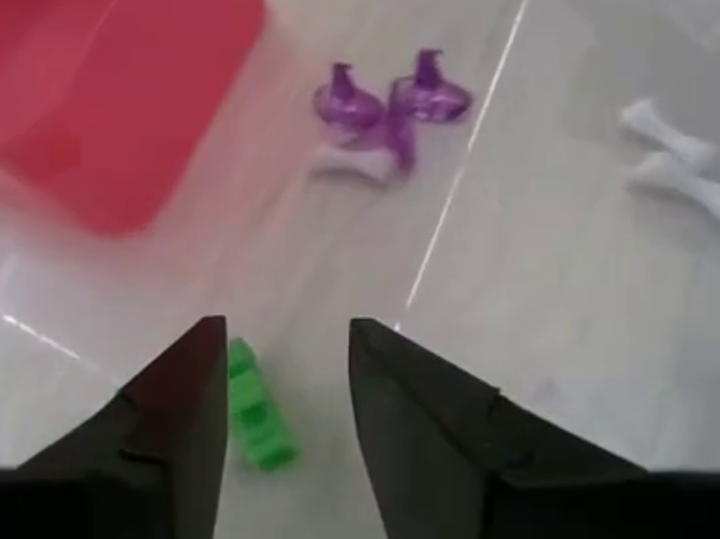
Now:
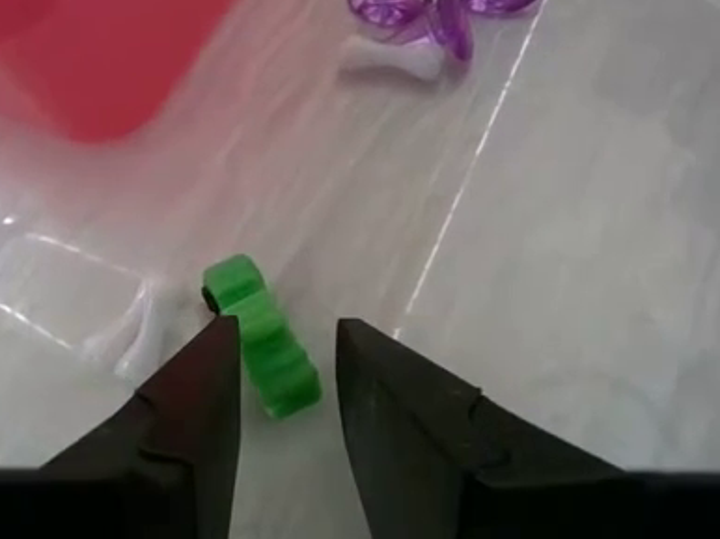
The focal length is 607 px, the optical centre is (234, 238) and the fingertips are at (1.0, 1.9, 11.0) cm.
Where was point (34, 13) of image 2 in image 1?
[67, 162]
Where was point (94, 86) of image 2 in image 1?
[110, 199]
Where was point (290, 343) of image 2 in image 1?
[273, 413]
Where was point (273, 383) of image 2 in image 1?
[257, 448]
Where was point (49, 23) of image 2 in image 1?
[78, 165]
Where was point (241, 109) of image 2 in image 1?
[232, 202]
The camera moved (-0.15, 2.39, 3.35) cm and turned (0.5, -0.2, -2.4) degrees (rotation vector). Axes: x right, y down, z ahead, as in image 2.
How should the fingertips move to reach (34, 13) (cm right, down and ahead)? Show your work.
Match in image 1: (67, 162)
Lens distortion: small
Without the rotation = (67, 162) rotated by (-0.5, 0.2, 2.4) degrees = (73, 161)
Disparity in y = 161 - 13 = 148 px
Pixels from centre = 161 - 238 = -77 px
Depth = (focal length · move down - pixels from centre · move ahead) / disparity = (607 · 2.39 - (-77) · 3.35) / 148 = (1450.73 - (-257.95)) / 148 = 1708.68 / 148 = 11.5 cm
Right of the camera = (x - centre x) · depth / focal length = (34 - 234) · 11.5 / 607 = -3.8 cm
Down from the camera = (y - centre y) · depth / focal length = (13 - 238) · 11.5 / 607 = -4.3 cm
Offset = (right, down, depth) - fingertips = (-3.8, -4.3, 11.5) - (1.0, 1.9, 11.0) = (-4.8, -6.2, 0.5) cm
Between the fingers? no
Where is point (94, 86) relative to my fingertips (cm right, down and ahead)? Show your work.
Match in image 1: (110, 199)
Lens distortion: small
Without the rotation = (110, 199) rotated by (-0.5, 0.2, 2.4) degrees = (114, 199)
Disparity in y = 199 - 86 = 113 px
Pixels from centre = 199 - 238 = -39 px
Depth = (focal length · move down - pixels from centre · move ahead) / disparity = (607 · 2.39 - (-39) · 3.35) / 113 = (1450.73 - (-130.65)) / 113 = 1581.38 / 113 = 14.0 cm
Right of the camera = (x - centre x) · depth / focal length = (94 - 234) · 14.0 / 607 = -3.2 cm
Down from the camera = (y - centre y) · depth / focal length = (86 - 238) · 14.0 / 607 = -3.5 cm
Offset = (right, down, depth) - fingertips = (-3.2, -3.5, 14.0) - (1.0, 1.9, 11.0) = (-4.2, -5.4, 3.0) cm
Between the fingers? no
